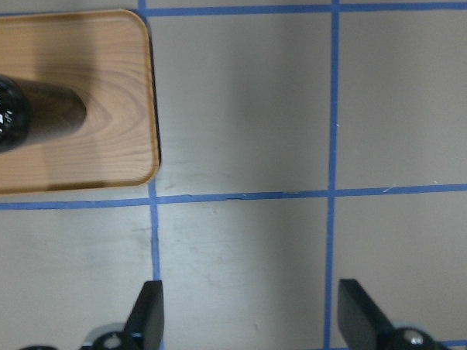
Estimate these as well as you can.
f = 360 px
The straight-line distance between the gripper tips and the tray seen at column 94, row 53 is 15.2 inches.
To center on the bottle, the arm must translate left.
Seen from the wrist camera, the bottle sits off the gripper axis vertically, at 3.4 inches up.
The forward distance from the fingertips along the gripper's pointing direction to the bottle is 5.9 inches.
